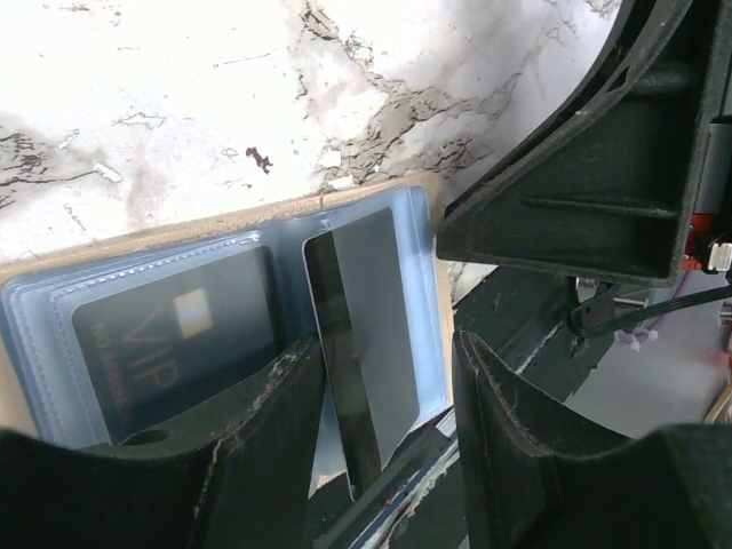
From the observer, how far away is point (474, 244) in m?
0.179

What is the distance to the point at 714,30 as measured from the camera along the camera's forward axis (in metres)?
0.126

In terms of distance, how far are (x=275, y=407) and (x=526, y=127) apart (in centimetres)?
20.0

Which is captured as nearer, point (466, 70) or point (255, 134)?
point (255, 134)

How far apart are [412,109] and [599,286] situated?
0.191m

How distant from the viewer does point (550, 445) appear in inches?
2.55

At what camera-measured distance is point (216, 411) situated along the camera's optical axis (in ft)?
0.291

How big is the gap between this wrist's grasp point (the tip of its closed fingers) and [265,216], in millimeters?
54

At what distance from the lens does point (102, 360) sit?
0.122 m

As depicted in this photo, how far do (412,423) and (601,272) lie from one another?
9.1 centimetres

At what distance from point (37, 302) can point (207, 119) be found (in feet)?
0.201

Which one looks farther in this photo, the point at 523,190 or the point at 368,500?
the point at 368,500

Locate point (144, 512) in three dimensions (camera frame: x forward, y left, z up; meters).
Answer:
(0.054, 0.023, -0.025)

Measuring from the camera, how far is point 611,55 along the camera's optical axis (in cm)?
16.8

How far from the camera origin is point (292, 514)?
0.109 meters

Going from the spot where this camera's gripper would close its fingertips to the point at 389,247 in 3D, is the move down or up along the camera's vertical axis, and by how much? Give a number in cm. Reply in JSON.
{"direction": "up", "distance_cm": 3.0}

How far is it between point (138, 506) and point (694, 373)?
620 mm

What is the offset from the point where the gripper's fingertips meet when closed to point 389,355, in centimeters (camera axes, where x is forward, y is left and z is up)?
(3.2, -0.1, -0.9)

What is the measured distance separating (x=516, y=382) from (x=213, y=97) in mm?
108

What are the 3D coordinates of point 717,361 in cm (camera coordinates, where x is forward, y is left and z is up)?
(59.1, -45.4, -11.3)

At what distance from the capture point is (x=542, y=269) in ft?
0.565

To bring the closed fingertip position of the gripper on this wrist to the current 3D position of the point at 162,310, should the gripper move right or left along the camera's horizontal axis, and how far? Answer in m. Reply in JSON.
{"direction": "left", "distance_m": 0.059}

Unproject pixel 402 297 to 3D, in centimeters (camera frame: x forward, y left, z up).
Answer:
(18.5, -1.4, -0.9)

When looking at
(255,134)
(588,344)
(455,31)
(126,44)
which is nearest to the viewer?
(126,44)

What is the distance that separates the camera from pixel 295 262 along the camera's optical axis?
0.157 m

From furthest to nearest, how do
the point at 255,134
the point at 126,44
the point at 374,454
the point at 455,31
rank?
the point at 455,31 → the point at 374,454 → the point at 255,134 → the point at 126,44

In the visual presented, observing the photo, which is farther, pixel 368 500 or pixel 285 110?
pixel 368 500
